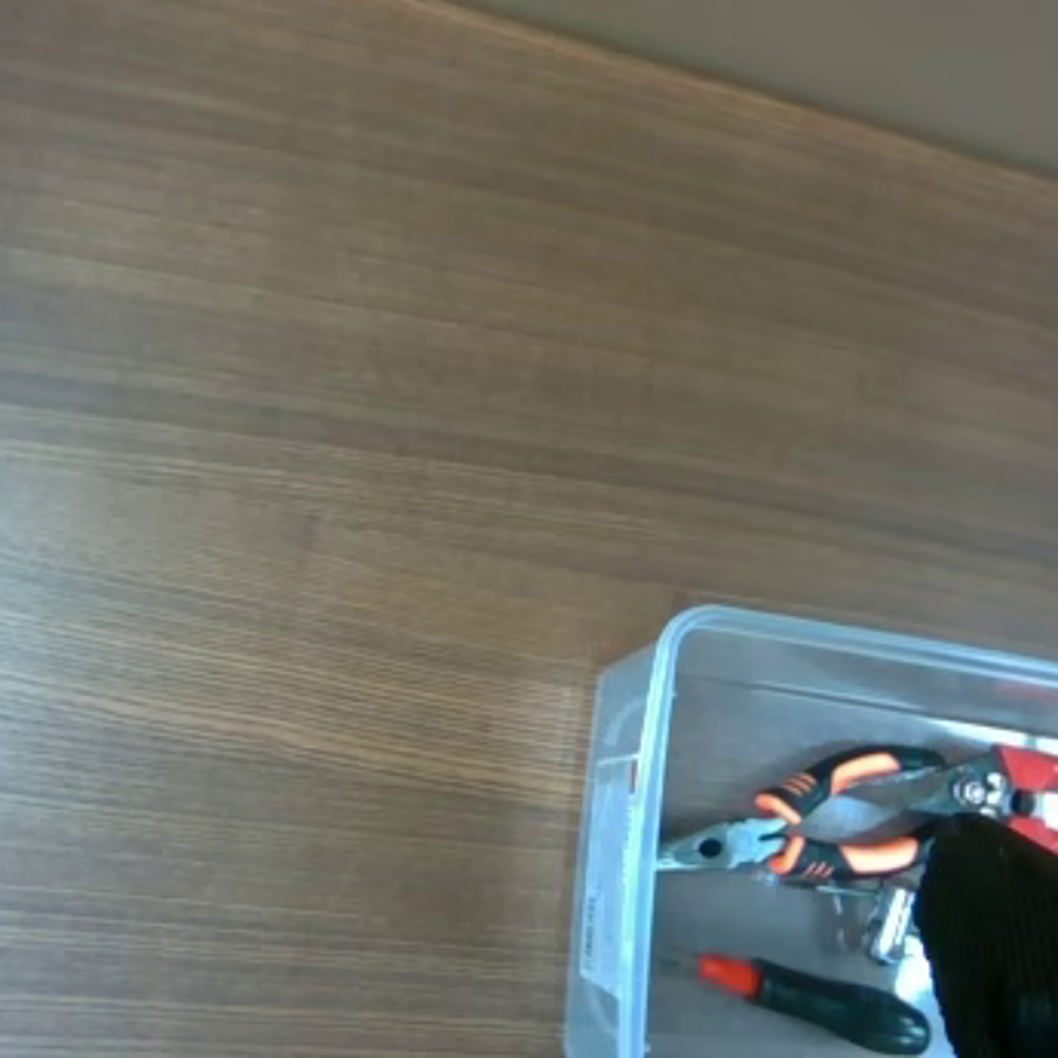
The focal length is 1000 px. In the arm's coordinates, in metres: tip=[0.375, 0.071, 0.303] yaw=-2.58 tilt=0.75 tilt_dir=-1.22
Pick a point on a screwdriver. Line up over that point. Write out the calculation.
Screwdriver: pixel (863, 1013)
Spot straight below the gripper: (309, 803)
Gap right in the image ≈ 0.228 m
Gap up in the image ≈ -0.083 m
Image right, in the arm's axes = (cos(yaw), sin(yaw)) = (cos(-2.58), sin(-2.58)) = (-0.846, -0.533)
Image up, in the arm's axes = (-sin(yaw), cos(yaw)) = (0.533, -0.846)
Move = gap right × image right + gap up × image up = 0.228 × (-0.846, -0.533) + (-0.083) × (0.533, -0.846) = (-0.237, -0.051) m
New position = tip + move = (0.375, 0.071) + (-0.237, -0.051) = (0.138, 0.020) m
Distance to move = √((-0.237)² + (-0.051)²) = 0.242 m
Lined up before moving (within 0.02 m)? 0.242 ≥ 0.02, so no
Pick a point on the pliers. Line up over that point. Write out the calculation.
Pliers: pixel (897, 777)
Spot straight below the gripper: (309, 803)
Gap right in the image ≈ 0.254 m
Gap up in the image ≈ 0.011 m
Image right, in the arm's axes = (cos(yaw), sin(yaw)) = (cos(-2.58), sin(-2.58)) = (-0.846, -0.533)
Image up, in the arm's axes = (-sin(yaw), cos(yaw)) = (0.533, -0.846)
Move = gap right × image right + gap up × image up = 0.254 × (-0.846, -0.533) + 0.011 × (0.533, -0.846) = (-0.209, -0.145) m
New position = tip + move = (0.375, 0.071) + (-0.209, -0.145) = (0.166, -0.074) m
Distance to move = √((-0.209)² + (-0.145)²) = 0.254 m
Lined up before moving (within 0.02 m)? 0.254 ≥ 0.02, so no
